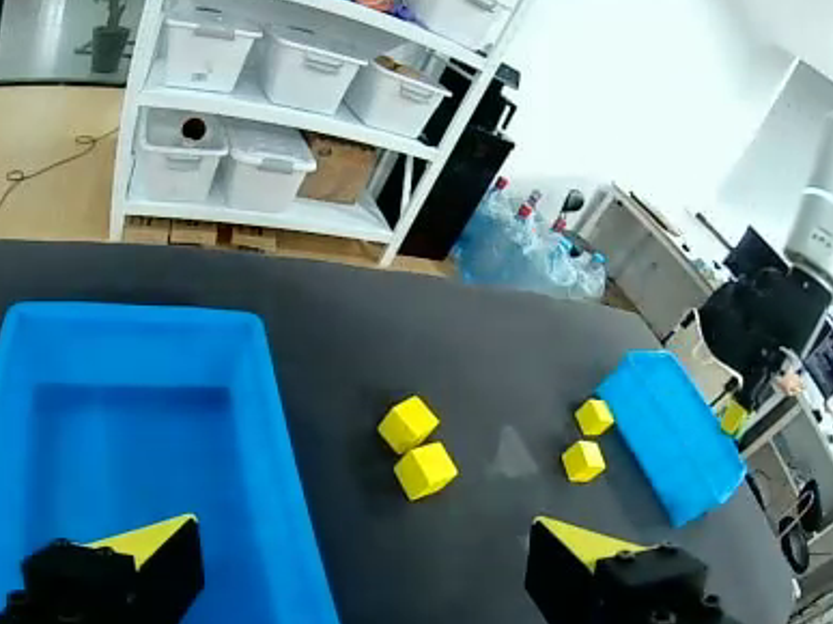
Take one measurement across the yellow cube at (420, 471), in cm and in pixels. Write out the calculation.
Actual size ~ 3.8 cm
Endpoints: (402, 481), (448, 458)
Size in the image = sqrt((448 - 402)**2 + (481 - 458)**2) = 51 px
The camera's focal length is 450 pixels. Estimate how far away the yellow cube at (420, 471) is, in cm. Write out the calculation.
Depth = focal length * actual size / size in the image = 450 * 3.8 / 51 = 33.5 cm
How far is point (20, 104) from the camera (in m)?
1.688
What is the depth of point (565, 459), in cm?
42.2
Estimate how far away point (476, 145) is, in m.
1.661
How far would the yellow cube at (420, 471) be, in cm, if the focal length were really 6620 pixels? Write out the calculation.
Depth = focal length * actual size / size in the image = 6620 * 3.8 / 51 = 493.3 cm
